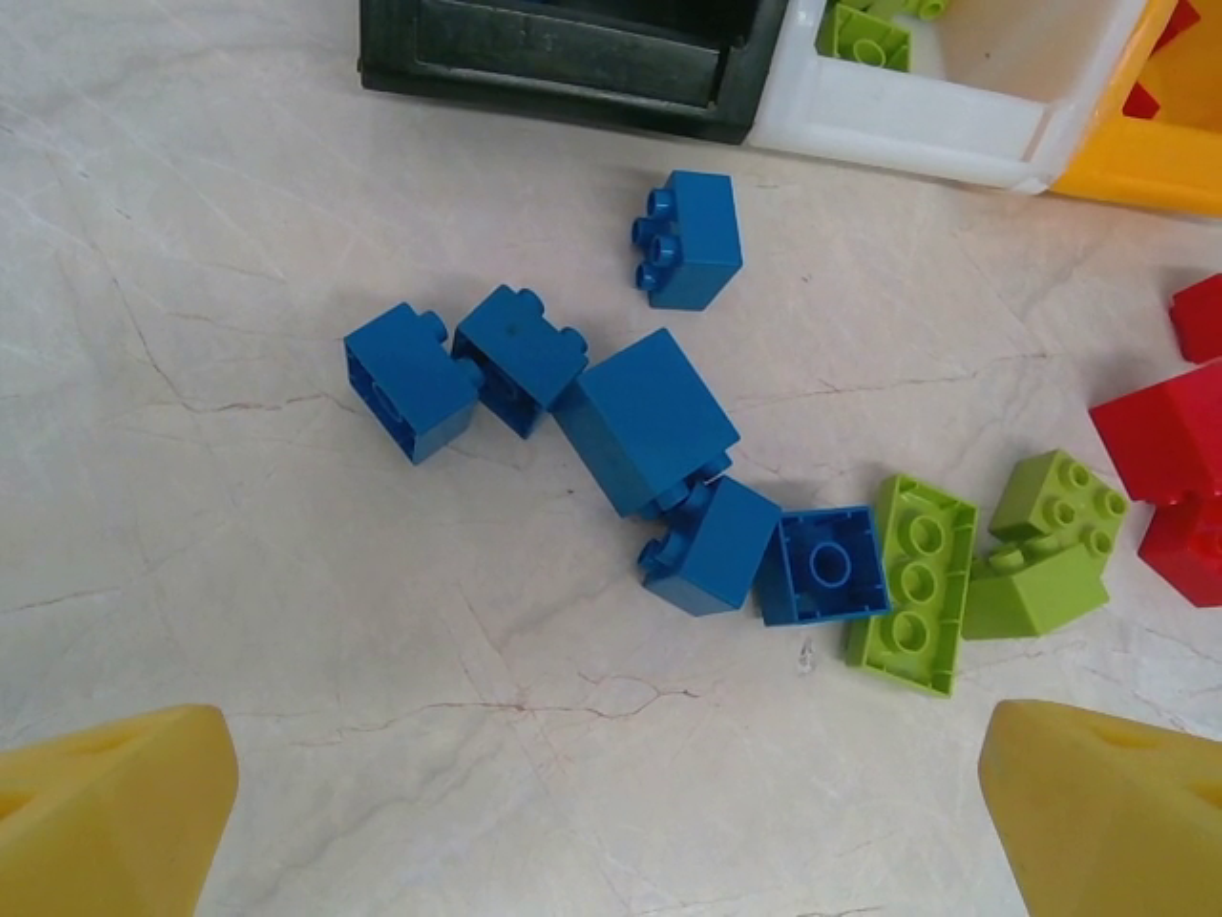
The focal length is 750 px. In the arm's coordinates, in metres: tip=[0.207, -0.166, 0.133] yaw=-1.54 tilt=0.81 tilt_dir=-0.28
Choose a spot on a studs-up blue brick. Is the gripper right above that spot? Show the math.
Studs-up blue brick: pixel (684, 234)
Going straight down, the gripper lands at: (472, 720)
Gap right in the picture ≈ 0.051 m
Gap up in the picture ≈ 0.135 m
Picture right, in the arm's axes = (cos(yaw), sin(yaw)) = (cos(-1.54), sin(-1.54)) = (0.031, -1.000)
Picture up, in the arm's axes = (-sin(yaw), cos(yaw)) = (1.000, 0.031)
Move = gap right · picture right + gap up · picture up = 0.051 · (0.031, -1.000) + 0.135 · (1.000, 0.031) = (0.137, -0.047) m
New position = tip + move = (0.207, -0.166) + (0.137, -0.047) = (0.344, -0.213) m
Length of the move = √(0.137² + (-0.047)²) = 0.145 m
Lined up (within 0.02 m)? 0.145 ≥ 0.02, so no
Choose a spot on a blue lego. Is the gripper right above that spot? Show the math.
Blue lego: pixel (638, 415)
Going straight down, the gripper lands at: (472, 720)
Gap right in the picture ≈ 0.036 m
Gap up in the picture ≈ 0.078 m
Picture right, in the arm's axes = (cos(yaw), sin(yaw)) = (cos(-1.54), sin(-1.54)) = (0.031, -1.000)
Picture up, in the arm's axes = (-sin(yaw), cos(yaw)) = (1.000, 0.031)
Move = gap right · picture right + gap up · picture up = 0.036 · (0.031, -1.000) + 0.078 · (1.000, 0.031) = (0.079, -0.034) m
New position = tip + move = (0.207, -0.166) + (0.079, -0.034) = (0.286, -0.200) m
Length of the move = √(0.079² + (-0.034)²) = 0.086 m
Lined up (within 0.02 m)? 0.086 ≥ 0.02, so no
